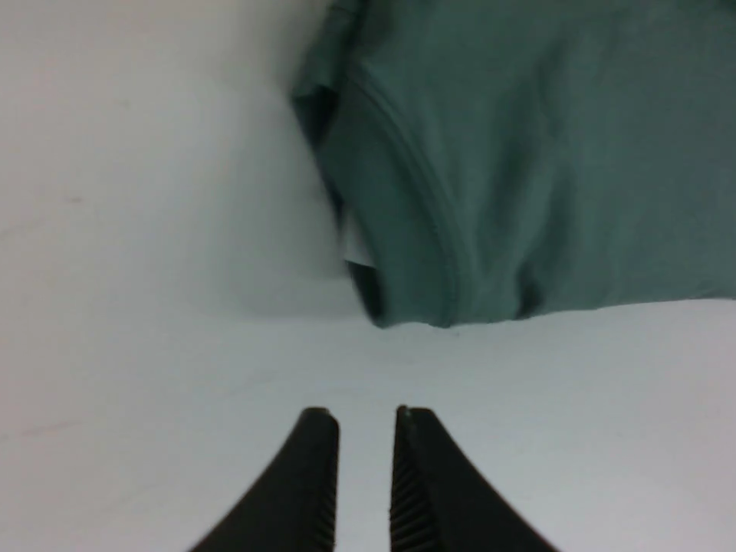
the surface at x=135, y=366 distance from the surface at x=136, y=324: 1.3cm.
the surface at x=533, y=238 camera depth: 23.2cm.
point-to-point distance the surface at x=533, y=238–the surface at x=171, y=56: 12.9cm.
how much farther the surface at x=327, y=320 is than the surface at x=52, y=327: 3.7cm.
